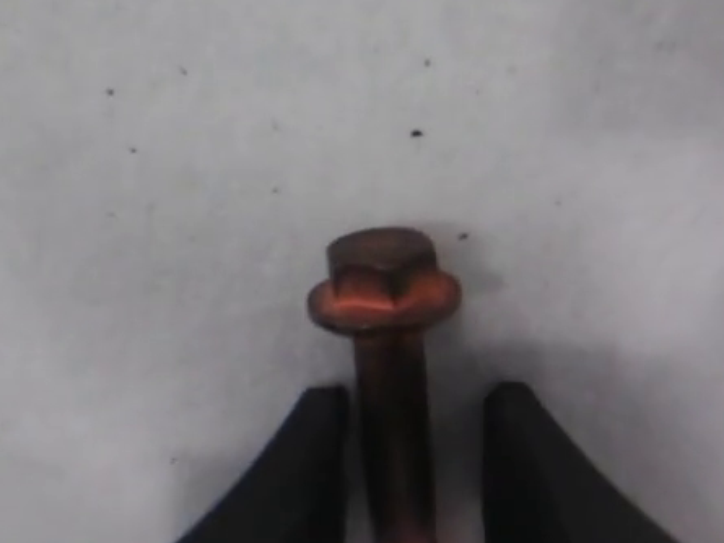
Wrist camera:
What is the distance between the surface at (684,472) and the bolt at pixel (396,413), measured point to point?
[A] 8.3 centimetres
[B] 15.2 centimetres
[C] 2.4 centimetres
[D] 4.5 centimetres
D
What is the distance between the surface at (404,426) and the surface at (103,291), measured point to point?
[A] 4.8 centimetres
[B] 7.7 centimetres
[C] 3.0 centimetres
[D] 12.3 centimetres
A
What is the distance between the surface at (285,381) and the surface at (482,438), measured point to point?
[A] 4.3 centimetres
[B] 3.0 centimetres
B
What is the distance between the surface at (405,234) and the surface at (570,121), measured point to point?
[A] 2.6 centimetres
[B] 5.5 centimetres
A
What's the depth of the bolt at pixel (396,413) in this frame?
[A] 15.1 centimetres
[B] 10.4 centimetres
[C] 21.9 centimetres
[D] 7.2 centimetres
B
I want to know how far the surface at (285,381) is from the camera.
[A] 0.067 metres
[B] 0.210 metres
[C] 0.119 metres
C
